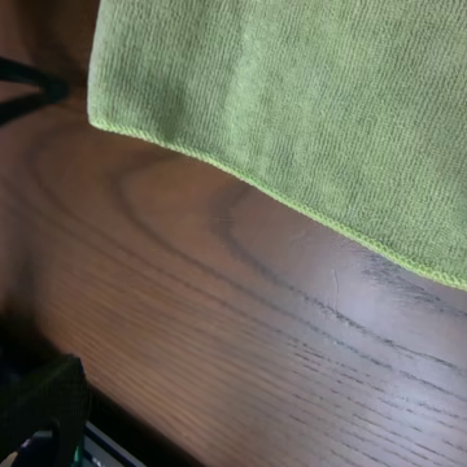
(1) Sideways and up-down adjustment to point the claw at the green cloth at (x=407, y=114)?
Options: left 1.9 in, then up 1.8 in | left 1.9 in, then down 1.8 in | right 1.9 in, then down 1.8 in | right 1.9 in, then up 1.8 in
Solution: right 1.9 in, then up 1.8 in
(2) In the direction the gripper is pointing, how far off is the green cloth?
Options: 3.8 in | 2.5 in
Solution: 3.8 in
